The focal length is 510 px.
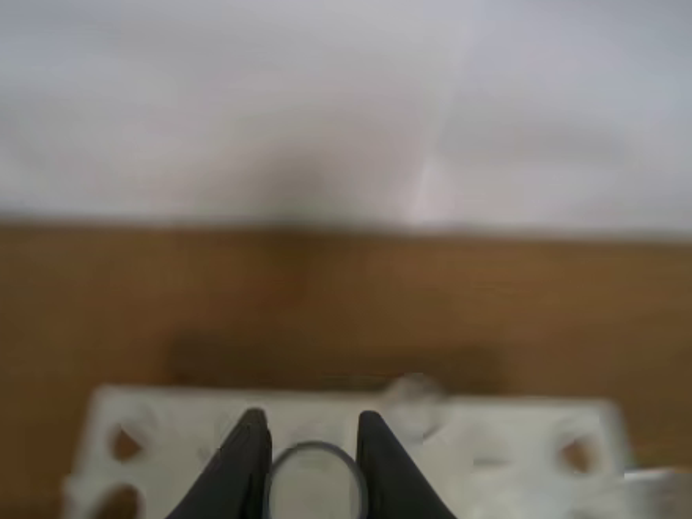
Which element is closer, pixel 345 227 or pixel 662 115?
pixel 662 115

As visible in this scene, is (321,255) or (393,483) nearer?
(393,483)

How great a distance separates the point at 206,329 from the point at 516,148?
20.0 centimetres

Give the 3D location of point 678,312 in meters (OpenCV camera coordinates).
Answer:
(0.200, 0.032, 0.318)

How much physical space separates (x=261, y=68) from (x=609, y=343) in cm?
24.6

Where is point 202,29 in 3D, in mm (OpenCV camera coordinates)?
(-63, -101, 219)

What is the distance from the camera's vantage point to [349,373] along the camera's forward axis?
28.2 centimetres

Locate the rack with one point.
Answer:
[510, 452]

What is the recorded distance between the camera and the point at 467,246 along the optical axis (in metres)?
0.336

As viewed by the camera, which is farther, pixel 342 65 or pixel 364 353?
pixel 364 353

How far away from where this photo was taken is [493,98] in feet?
0.833

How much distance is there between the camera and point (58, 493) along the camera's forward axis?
0.238 m

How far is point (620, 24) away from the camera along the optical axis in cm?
22.3

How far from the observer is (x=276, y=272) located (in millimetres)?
314

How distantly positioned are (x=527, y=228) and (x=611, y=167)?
0.208ft

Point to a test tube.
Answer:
(310, 485)

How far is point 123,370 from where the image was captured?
274mm

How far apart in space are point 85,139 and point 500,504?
0.264 meters

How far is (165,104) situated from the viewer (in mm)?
253
